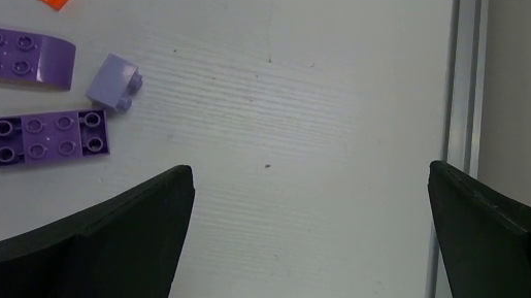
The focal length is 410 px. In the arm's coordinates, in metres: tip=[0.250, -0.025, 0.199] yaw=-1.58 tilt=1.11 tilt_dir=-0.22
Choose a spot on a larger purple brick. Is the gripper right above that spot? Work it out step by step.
Larger purple brick: pixel (26, 57)
Spot straight below the gripper: (229, 186)
Error right in the image ~ -0.135 m
Error up in the image ~ 0.079 m
Image right, in the arm's axes = (cos(yaw), sin(yaw)) = (cos(-1.58), sin(-1.58)) = (-0.009, -1.000)
Image up, in the arm's axes = (-sin(yaw), cos(yaw)) = (1.000, -0.009)
Move = error right * image right + error up * image up = -0.135 * (-0.009, -1.000) + 0.079 * (1.000, -0.009) = (0.080, 0.134) m
Target = tip + move = (0.250, -0.025) + (0.080, 0.134) = (0.330, 0.109) m
Length of the move = sqrt(0.080**2 + 0.134**2) = 0.156 m
Lined up (within 0.02 m)? 0.156 >= 0.02, so no
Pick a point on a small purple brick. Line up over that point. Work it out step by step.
Small purple brick: pixel (118, 80)
Spot straight below the gripper: (229, 186)
Error right in the image ~ -0.080 m
Error up in the image ~ 0.066 m
Image right, in the arm's axes = (cos(yaw), sin(yaw)) = (cos(-1.58), sin(-1.58)) = (-0.009, -1.000)
Image up, in the arm's axes = (-sin(yaw), cos(yaw)) = (1.000, -0.009)
Move = error right * image right + error up * image up = -0.080 * (-0.009, -1.000) + 0.066 * (1.000, -0.009) = (0.067, 0.079) m
Target = tip + move = (0.250, -0.025) + (0.067, 0.079) = (0.317, 0.054) m
Length of the move = sqrt(0.067**2 + 0.079**2) = 0.104 m
Lined up before the move (within 0.02 m)? 0.104 >= 0.02, so no
